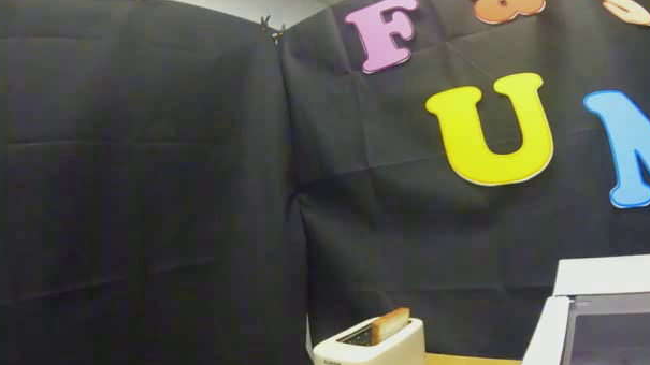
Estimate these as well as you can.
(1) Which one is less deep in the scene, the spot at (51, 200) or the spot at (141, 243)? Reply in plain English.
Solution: Weighing the spot at (51, 200) against the spot at (141, 243) for camera distance, the nearer is the spot at (51, 200).
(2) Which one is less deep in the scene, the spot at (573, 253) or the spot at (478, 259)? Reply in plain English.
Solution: Weighing the spot at (573, 253) against the spot at (478, 259) for camera distance, the nearer is the spot at (573, 253).
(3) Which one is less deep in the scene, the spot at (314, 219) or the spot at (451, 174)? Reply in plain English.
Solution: Weighing the spot at (314, 219) against the spot at (451, 174) for camera distance, the nearer is the spot at (451, 174).
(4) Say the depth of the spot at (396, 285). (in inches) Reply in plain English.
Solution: The z-distance from the camera to the spot at (396, 285) is 32.9 inches.
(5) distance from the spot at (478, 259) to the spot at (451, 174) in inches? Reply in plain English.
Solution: The estimated distance from the spot at (451, 174) to the spot at (478, 259) is 9.2 inches.
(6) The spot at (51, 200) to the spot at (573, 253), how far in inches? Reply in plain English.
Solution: The straight-line distance between the spot at (51, 200) and the spot at (573, 253) is 42.9 inches.
